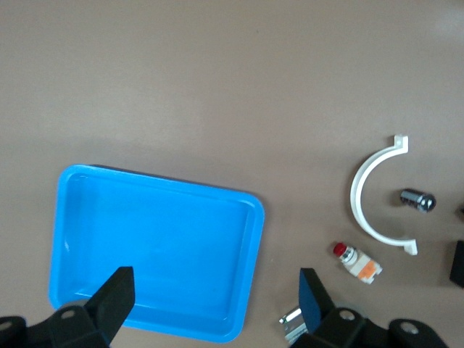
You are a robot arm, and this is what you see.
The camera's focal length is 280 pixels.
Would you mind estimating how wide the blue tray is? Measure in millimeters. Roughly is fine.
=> About 334 millimeters
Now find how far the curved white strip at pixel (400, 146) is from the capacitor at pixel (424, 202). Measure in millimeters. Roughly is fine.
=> About 92 millimeters
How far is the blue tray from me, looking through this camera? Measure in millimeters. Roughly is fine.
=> About 482 millimeters
